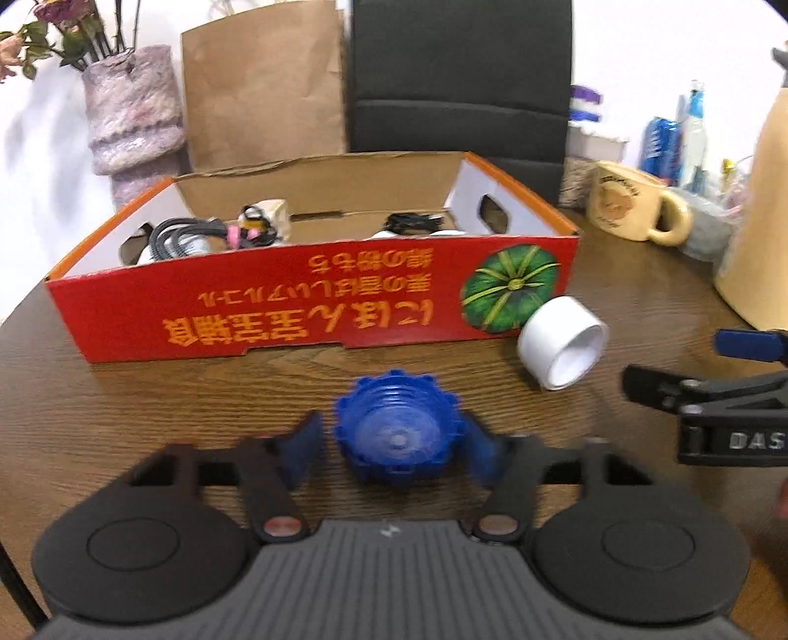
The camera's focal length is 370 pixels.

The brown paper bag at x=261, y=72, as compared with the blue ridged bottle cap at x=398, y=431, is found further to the left in the image.
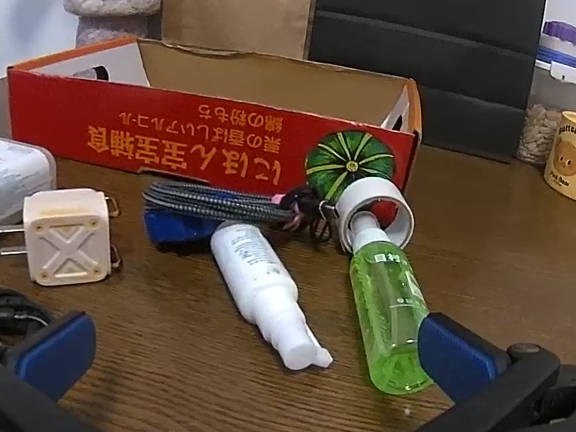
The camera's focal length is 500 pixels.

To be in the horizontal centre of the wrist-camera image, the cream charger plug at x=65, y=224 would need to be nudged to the right.
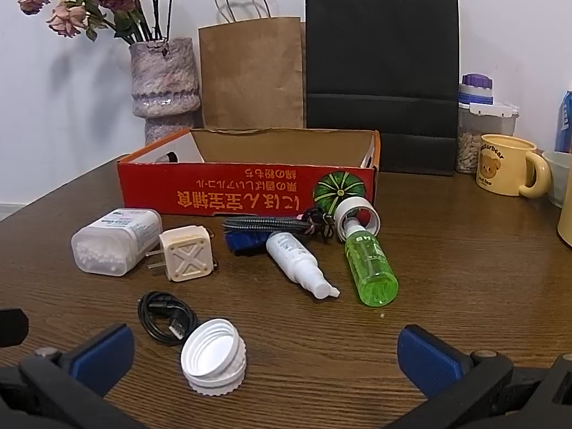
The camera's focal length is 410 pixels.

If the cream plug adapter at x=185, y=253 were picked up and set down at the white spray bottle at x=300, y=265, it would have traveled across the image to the right.
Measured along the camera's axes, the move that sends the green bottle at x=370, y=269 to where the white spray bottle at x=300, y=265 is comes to 2.1 inches to the left, 0.1 inches up and 0.9 inches forward.
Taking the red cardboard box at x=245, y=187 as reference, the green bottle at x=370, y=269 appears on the right side in the photo.
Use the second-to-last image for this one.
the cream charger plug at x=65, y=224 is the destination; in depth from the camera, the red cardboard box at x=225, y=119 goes closer
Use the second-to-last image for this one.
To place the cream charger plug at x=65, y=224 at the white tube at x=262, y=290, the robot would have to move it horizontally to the right in the image.
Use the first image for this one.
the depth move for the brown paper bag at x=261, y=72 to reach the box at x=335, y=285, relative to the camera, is closer
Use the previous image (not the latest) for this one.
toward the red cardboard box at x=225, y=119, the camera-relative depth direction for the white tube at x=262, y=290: farther
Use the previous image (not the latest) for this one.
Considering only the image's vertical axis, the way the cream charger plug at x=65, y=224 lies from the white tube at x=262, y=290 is up.
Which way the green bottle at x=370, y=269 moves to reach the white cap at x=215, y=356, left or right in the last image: left.
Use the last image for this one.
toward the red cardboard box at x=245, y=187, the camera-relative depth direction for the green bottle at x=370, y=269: farther
